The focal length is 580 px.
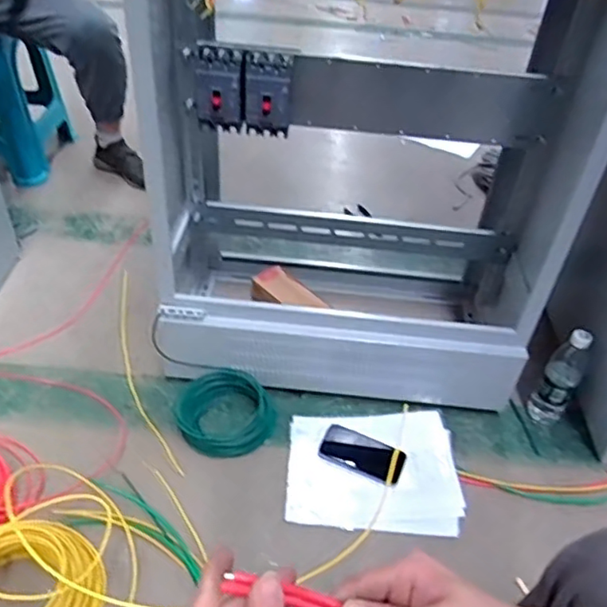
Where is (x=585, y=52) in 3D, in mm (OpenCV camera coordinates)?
(437, -387, 903)

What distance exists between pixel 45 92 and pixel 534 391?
5.460 ft

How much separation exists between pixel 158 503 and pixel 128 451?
0.123m

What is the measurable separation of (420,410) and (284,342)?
31.3 cm

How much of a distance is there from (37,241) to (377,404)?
946mm

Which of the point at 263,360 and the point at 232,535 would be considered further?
the point at 263,360

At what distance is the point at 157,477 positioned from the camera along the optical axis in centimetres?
102.0

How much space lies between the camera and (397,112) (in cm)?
102.5

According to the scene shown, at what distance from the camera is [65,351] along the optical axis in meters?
1.246

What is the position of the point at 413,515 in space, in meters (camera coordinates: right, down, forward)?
(0.191, 0.367, 1.009)

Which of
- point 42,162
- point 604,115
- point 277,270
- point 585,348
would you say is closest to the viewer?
point 604,115

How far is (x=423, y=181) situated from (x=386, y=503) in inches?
43.98

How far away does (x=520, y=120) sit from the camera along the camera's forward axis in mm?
1024

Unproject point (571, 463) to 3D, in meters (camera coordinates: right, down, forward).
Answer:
(0.509, 0.303, 1.109)

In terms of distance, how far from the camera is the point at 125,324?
51.31 inches

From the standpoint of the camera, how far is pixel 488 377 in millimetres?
1132

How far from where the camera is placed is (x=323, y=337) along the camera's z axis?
109.1cm

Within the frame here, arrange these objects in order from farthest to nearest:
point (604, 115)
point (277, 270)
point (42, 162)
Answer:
point (42, 162) > point (277, 270) > point (604, 115)

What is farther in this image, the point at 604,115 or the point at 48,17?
the point at 48,17

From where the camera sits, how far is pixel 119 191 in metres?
1.654

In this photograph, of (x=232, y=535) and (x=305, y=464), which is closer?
(x=232, y=535)

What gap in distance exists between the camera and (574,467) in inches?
43.38

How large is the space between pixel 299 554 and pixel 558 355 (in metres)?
0.634
